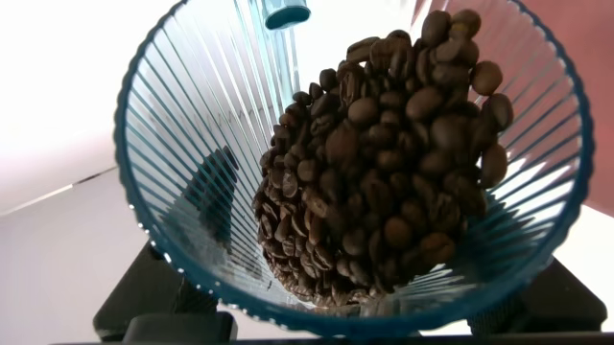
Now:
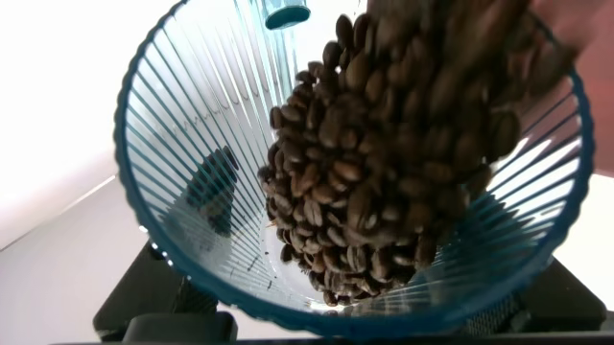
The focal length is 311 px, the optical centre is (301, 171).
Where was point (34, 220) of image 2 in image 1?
out of view
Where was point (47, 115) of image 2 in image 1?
[18, 102]
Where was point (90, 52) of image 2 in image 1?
[86, 45]
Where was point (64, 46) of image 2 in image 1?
[59, 33]
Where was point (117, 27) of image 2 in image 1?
[122, 26]
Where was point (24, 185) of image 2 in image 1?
out of view
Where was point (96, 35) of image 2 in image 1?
[97, 30]
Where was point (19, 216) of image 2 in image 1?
out of view
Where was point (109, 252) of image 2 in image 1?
[51, 267]
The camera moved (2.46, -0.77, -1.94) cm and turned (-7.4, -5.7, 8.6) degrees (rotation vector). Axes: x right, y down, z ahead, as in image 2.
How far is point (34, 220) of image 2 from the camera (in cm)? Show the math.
Same point in image 1: out of view, so can't triangulate
Depth by eye ~ 50.4 cm
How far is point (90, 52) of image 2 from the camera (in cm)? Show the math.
Same point in image 1: (86, 45)
Lens distortion: small
Corrected for the turn = (86, 45) rotated by (7.4, 5.7, -8.6) degrees = (100, 38)
Disparity in y = 38 - 52 = -14 px
Pixels from centre = 38 - 171 = -133 px
Depth = (focal length * move down - pixels from centre * move ahead) / disparity = (311 * (-0.77) - (-133) * (-1.94)) / (-14) = (-239.47 - 258.02) / (-14) = -497.49 / (-14) = 35.5 cm
